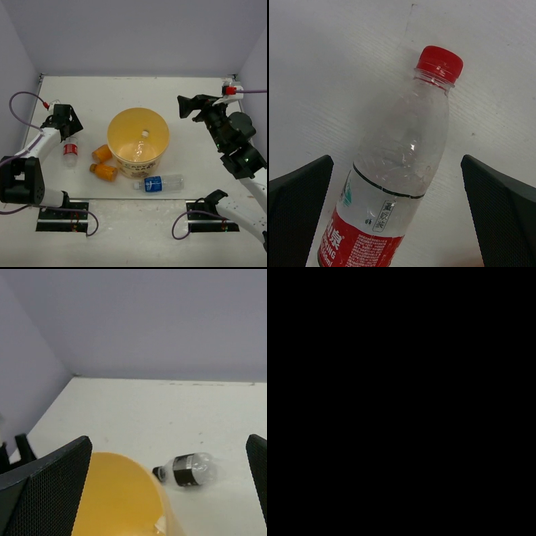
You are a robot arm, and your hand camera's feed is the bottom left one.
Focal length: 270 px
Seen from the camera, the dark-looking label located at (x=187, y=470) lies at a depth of 52 cm.
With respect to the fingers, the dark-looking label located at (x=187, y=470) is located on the right.
